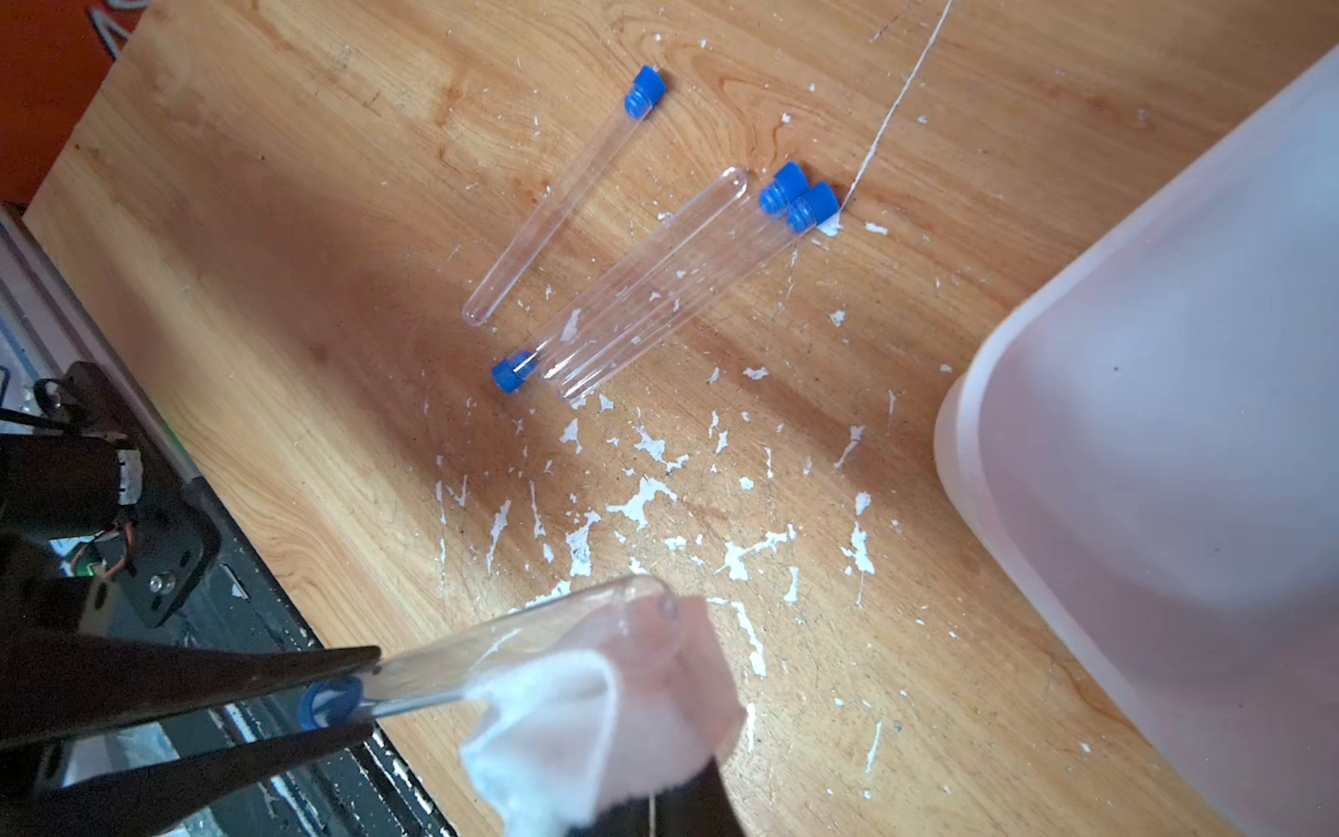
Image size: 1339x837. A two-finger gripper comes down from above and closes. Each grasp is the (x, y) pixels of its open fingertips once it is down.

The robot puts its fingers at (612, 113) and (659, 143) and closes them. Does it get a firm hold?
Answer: No

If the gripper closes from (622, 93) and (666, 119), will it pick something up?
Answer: Yes

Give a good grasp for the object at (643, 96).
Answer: [[624, 86], [669, 117]]

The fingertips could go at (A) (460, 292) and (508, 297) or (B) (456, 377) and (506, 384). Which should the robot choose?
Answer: A

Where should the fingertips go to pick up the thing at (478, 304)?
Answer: [[463, 341], [497, 269]]

